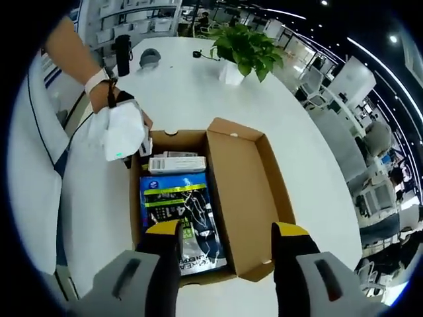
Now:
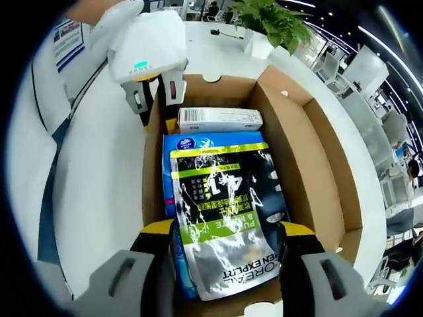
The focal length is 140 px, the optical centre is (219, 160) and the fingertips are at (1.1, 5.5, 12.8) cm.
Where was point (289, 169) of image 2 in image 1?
[217, 203]
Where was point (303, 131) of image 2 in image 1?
[244, 167]
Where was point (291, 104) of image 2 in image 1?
[241, 143]
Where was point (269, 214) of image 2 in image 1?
[202, 230]
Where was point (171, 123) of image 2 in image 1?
[145, 167]
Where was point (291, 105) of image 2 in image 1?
[240, 144]
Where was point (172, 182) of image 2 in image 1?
[145, 209]
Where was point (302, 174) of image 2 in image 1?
[224, 207]
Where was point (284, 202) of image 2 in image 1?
[214, 224]
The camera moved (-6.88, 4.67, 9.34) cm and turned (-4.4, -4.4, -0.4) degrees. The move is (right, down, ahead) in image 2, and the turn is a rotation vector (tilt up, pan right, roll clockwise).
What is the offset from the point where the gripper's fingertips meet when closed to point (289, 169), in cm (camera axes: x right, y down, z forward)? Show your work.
Same point in image 1: (217, 203)
Lens distortion: too large to triangulate
Depth ≈ 15.1 cm
Right of the camera ≈ 8.2 cm
Down from the camera ≈ 1.0 cm
From the fingertips = (right, down, depth) − fingertips = (8.2, 1.0, 15.1) − (1.1, 5.5, 12.8) = (7.1, -4.5, 2.3) cm
Would closing now pinch that exact spot? no
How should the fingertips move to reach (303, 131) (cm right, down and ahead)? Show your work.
Same point in image 1: (244, 167)
Lens distortion: too large to triangulate
Depth ≈ 19.9 cm
Right of the camera ≈ 13.8 cm
Down from the camera ≈ -5.0 cm
From the fingertips = (right, down, depth) − fingertips = (13.8, -5.0, 19.9) − (1.1, 5.5, 12.8) = (12.7, -10.5, 7.1) cm
Would closing now pinch that exact spot? no
